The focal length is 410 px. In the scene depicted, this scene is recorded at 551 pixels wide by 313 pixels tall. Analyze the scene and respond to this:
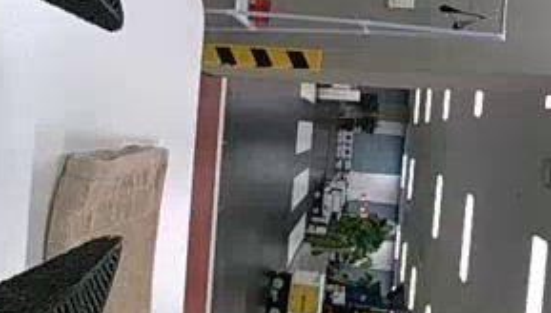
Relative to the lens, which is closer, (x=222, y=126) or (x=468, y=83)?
(x=468, y=83)

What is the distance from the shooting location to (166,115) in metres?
0.484

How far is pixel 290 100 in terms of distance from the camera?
19.464ft

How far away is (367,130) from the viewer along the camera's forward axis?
45.709ft

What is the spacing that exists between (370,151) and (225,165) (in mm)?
11154

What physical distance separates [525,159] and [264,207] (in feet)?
9.278

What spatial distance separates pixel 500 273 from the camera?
4.646 metres

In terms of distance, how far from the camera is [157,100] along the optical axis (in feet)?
1.514

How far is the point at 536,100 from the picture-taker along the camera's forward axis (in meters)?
3.965

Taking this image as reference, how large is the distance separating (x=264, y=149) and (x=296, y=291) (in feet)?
6.708

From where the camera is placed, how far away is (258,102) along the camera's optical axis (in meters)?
4.119

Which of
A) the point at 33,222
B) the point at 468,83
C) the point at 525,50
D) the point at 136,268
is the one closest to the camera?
the point at 33,222

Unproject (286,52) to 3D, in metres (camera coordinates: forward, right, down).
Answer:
(2.048, 0.058, -0.523)

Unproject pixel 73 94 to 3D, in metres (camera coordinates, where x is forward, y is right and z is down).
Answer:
(0.331, -0.162, -0.050)

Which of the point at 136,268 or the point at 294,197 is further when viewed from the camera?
the point at 294,197

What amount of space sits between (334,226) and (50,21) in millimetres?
9496

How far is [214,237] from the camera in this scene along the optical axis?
3206 mm

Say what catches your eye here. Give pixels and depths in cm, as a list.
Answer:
- towel [111,199]: 37.0 cm
